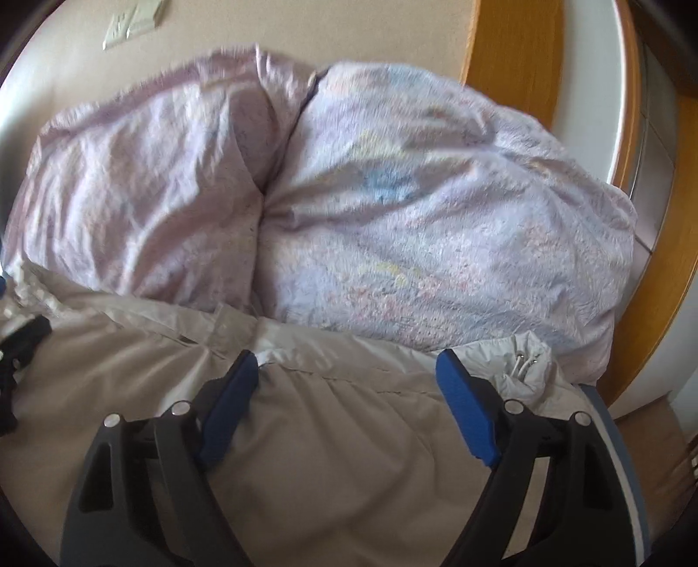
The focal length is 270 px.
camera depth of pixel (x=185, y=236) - 21.6 centimetres
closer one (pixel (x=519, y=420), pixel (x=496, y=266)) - pixel (x=519, y=420)
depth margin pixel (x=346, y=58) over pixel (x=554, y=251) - 4.8 centimetres
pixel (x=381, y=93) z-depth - 20.3 centimetres
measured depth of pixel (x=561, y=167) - 20.0 centimetres
